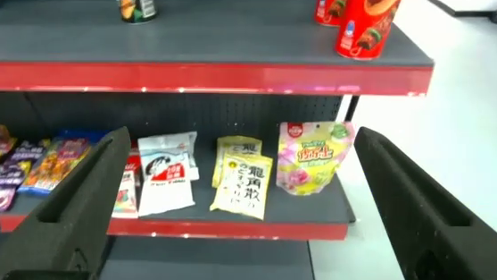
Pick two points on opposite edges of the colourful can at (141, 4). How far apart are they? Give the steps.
Actual size: about 6.0 cm
Opposite edges: (119, 4), (154, 4)
Apparent size = 154 - 119 = 35 px
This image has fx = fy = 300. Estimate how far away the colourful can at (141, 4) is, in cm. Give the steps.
Depth = focal length * actual size / apparent size = 300 * 6.0 / 35 = 51.4 cm
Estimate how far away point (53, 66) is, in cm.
41.2
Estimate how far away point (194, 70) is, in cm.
40.6
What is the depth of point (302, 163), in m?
0.695
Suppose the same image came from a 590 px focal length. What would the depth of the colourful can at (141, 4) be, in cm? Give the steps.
Depth = focal length * actual size / apparent size = 590 * 6.0 / 35 = 101.1 cm
